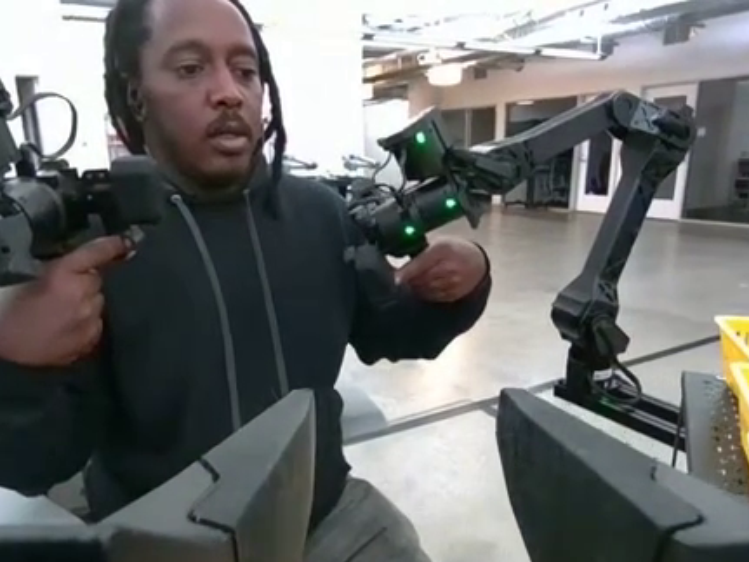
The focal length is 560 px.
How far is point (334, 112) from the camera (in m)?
4.974
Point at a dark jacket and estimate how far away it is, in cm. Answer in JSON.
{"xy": [129, 411], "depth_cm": 70.1}
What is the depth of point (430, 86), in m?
5.796
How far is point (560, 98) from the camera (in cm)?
543.9
